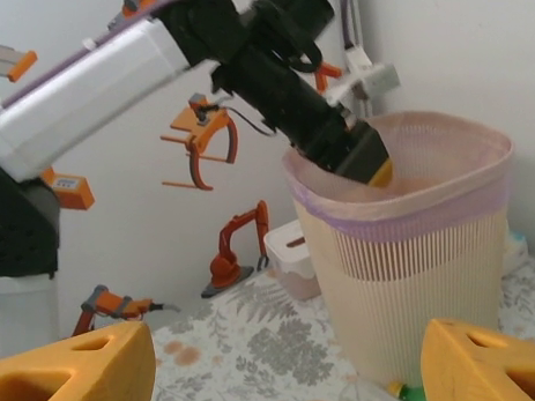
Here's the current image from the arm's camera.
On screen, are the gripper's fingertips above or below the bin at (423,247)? below
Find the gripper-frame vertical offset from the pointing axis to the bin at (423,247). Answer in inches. down 8.2
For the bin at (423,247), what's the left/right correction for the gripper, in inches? right 5.7
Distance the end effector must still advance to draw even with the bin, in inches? 12.9
